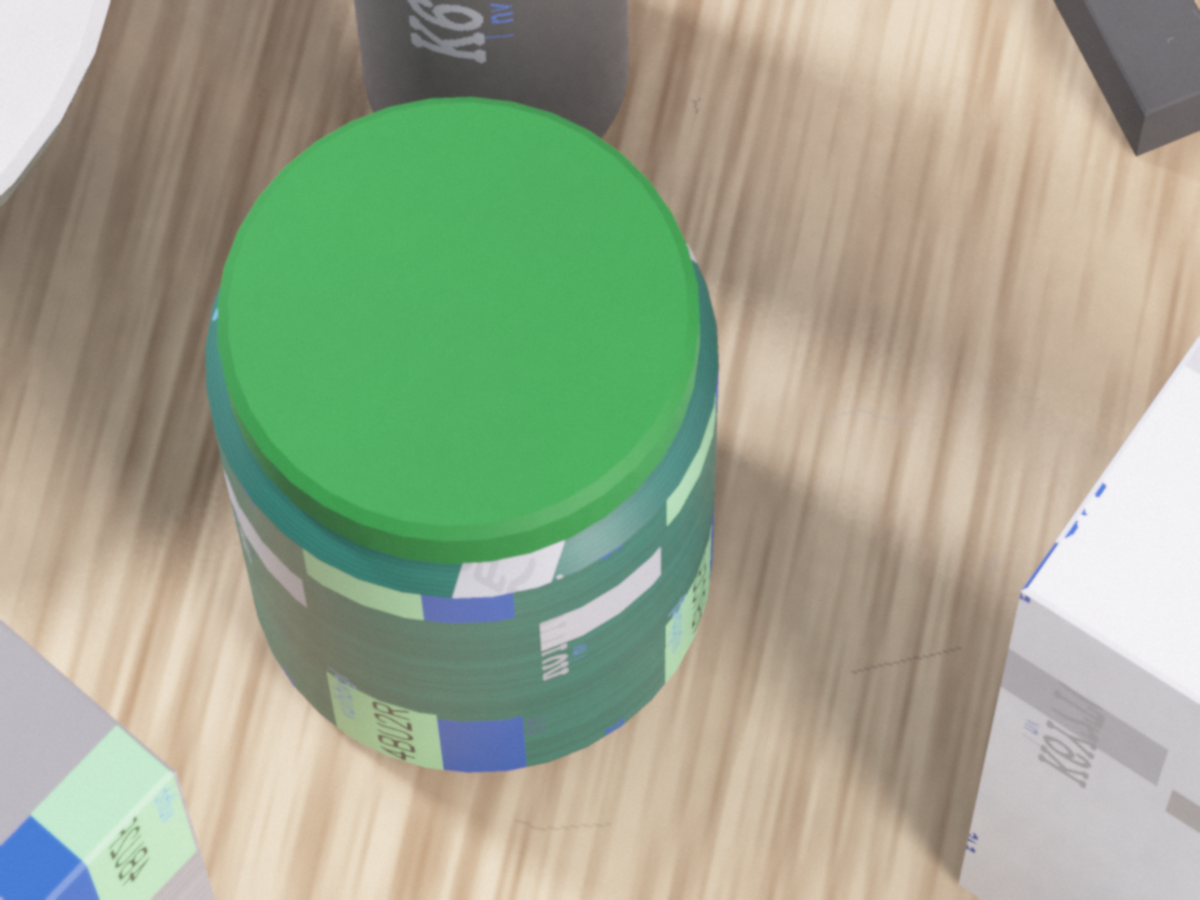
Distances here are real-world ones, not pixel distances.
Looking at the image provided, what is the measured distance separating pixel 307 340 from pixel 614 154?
0.204 ft

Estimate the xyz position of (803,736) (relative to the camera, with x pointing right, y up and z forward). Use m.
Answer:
(0.039, -0.054, 0.906)

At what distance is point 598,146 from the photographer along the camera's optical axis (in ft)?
2.677

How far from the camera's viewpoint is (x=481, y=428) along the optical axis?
0.797 m

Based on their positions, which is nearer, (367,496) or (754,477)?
(367,496)

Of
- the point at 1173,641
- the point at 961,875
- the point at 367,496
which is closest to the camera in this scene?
the point at 1173,641

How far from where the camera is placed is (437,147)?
32.13 inches

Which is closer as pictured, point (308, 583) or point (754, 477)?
point (308, 583)

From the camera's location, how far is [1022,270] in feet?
3.087

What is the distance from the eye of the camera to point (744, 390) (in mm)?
932

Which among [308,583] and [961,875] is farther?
[961,875]

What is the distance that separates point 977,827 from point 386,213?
15.7 centimetres

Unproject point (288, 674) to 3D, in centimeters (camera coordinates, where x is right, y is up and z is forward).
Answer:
(-5.9, -4.2, 90.1)

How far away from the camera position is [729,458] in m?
0.927

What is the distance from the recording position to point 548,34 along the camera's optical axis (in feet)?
2.911

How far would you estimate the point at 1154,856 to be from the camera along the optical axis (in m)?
0.810

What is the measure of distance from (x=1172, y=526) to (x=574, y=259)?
0.397ft

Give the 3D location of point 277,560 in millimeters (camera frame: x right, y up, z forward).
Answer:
(-56, -19, 832)

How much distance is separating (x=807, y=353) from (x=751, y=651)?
0.063 meters

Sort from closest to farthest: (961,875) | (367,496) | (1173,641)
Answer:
(1173,641)
(367,496)
(961,875)

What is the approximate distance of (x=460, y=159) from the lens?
815 mm

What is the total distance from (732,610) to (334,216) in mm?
144

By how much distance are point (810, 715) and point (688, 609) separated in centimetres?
3.9
